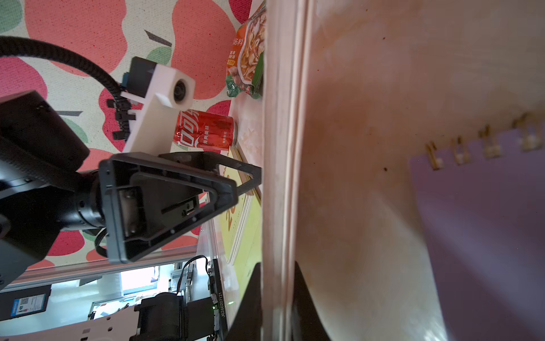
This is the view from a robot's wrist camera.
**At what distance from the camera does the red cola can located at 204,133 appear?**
About 34.0 cm from the camera.

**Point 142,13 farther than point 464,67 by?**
I'd say 26.1 cm.

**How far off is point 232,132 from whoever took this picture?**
36.8 cm, roughly.

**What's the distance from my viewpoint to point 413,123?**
Approximately 10.1 cm.

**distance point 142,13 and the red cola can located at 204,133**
About 23.4 cm.

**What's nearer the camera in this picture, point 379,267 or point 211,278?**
It looks like point 379,267 is nearer.

